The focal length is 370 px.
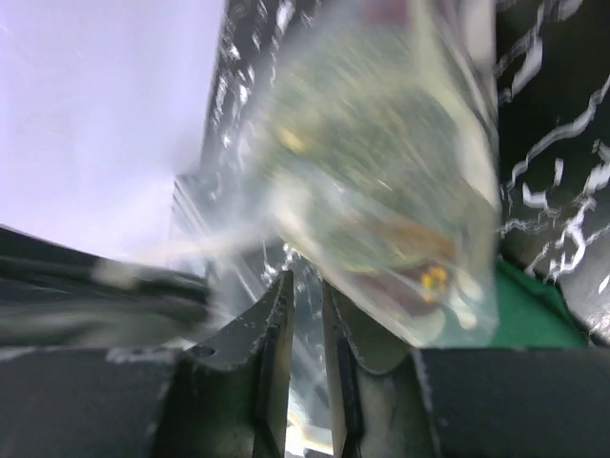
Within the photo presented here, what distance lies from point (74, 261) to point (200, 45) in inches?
18.73

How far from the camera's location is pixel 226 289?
0.606 metres

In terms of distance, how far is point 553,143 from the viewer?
216mm

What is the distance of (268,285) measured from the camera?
0.504 m

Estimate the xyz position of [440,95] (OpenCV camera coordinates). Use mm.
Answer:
(87, -91, 246)

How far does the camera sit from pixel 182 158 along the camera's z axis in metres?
0.655

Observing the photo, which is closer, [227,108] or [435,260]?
[435,260]

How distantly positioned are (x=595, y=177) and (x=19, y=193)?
0.657 m

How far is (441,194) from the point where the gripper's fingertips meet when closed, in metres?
0.146

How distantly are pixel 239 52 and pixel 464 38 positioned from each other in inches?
11.15

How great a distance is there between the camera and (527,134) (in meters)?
0.225

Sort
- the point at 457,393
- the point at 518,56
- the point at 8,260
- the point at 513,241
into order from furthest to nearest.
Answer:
1. the point at 513,241
2. the point at 518,56
3. the point at 8,260
4. the point at 457,393

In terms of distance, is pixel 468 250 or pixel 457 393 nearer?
pixel 457 393

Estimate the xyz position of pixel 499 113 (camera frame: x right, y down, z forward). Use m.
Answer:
(0.121, -0.076, 0.234)

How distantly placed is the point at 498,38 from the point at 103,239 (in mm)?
685

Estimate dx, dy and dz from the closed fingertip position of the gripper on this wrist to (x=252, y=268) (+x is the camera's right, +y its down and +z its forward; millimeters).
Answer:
(-78, 31, 378)

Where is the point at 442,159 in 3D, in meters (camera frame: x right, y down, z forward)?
(0.090, -0.049, 0.251)

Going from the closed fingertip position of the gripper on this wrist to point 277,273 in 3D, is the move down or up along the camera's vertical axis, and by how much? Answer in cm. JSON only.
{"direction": "down", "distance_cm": 3.2}

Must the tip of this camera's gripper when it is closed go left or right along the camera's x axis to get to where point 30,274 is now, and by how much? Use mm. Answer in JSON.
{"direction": "left", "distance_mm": 82}

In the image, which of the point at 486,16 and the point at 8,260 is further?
the point at 486,16

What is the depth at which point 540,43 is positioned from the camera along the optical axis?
20.9 centimetres

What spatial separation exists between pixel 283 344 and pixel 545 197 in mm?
203

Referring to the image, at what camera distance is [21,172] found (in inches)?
19.97

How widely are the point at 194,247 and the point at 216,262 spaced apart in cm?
8.6

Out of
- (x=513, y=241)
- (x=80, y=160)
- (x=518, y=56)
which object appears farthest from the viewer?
(x=80, y=160)

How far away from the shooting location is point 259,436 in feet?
0.215

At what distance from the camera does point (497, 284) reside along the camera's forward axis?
247 mm
